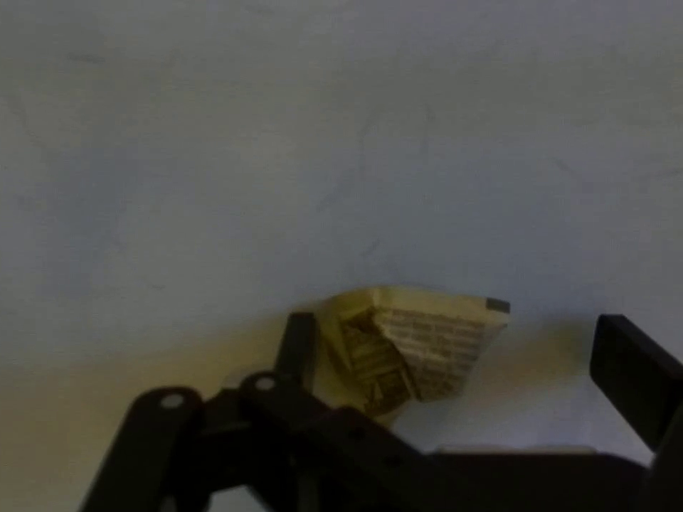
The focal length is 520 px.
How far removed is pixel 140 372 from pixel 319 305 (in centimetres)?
6.0

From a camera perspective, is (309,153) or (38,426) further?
(38,426)

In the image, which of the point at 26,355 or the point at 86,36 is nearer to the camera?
the point at 86,36

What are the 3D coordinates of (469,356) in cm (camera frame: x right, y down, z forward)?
(3.8, 3.0, 15.3)

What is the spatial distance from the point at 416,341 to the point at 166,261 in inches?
3.01

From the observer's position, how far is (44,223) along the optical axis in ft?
0.496

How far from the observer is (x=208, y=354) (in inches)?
6.40

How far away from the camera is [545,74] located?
13.9 cm

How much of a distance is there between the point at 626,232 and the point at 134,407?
0.455 ft

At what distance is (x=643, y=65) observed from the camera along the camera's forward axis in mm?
138

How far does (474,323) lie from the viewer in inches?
5.88

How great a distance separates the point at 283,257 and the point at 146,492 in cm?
8.0

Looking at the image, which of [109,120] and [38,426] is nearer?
[109,120]

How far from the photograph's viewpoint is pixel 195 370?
0.539 feet

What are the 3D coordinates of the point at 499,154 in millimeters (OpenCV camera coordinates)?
(44, -28, 145)

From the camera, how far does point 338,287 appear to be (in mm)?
156

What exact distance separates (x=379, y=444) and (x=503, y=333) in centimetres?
8.5

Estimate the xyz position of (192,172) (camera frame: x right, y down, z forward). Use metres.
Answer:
(-0.041, -0.023, 0.147)

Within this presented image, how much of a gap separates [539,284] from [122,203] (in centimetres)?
12.4

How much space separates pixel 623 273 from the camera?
0.510 ft

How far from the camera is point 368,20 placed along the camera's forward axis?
13.6 centimetres
